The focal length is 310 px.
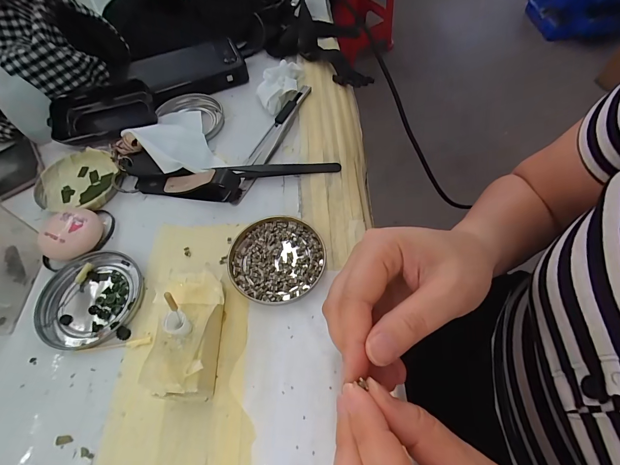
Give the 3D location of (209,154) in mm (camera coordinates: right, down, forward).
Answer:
(-106, -81, 328)

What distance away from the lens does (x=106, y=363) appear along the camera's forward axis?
0.753 ft

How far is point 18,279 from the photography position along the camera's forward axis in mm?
259

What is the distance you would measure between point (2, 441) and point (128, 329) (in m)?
0.10

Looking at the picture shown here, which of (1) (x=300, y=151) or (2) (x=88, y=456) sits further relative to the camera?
(1) (x=300, y=151)

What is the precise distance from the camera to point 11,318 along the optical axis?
0.820 feet

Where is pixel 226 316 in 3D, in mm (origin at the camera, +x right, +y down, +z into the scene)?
(-64, 66, 243)

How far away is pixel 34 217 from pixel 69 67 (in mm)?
168

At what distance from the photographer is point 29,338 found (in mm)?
241

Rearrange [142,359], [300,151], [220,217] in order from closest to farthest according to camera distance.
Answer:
[142,359], [220,217], [300,151]

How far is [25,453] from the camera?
8.04 inches

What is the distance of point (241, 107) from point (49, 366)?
1.009ft

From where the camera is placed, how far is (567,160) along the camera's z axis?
10.60 inches

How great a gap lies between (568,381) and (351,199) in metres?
0.20

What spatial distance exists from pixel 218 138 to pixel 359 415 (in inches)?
11.87

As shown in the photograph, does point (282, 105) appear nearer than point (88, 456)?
No

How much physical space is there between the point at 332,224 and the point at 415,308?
0.14 meters

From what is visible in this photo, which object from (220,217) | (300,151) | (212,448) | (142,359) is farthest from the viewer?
(300,151)

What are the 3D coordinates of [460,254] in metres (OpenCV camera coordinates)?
(0.085, 0.013, 0.177)

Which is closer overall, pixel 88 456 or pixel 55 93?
pixel 88 456

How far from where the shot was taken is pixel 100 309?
9.76 inches

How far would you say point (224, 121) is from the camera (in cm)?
36.0

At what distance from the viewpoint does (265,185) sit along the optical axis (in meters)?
0.31
